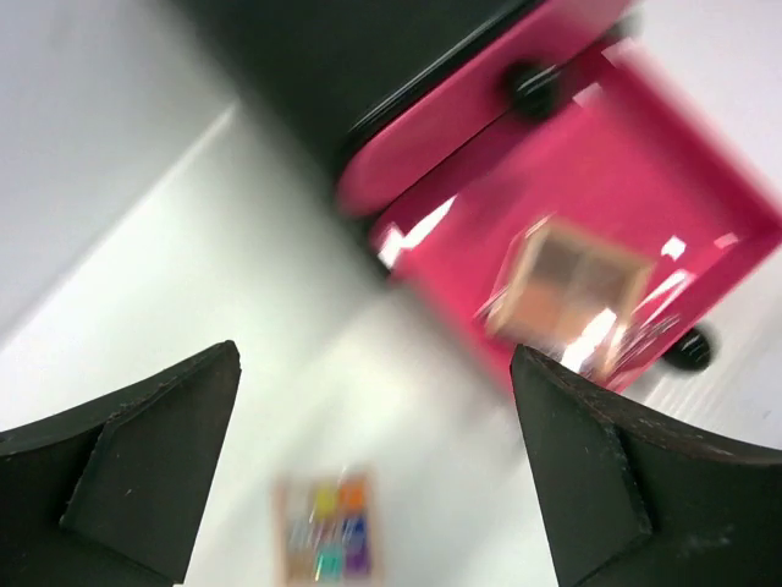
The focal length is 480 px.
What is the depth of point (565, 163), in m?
0.284
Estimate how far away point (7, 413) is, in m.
0.375
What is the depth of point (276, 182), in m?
0.389
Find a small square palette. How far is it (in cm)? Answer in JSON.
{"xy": [326, 514], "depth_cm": 31.5}
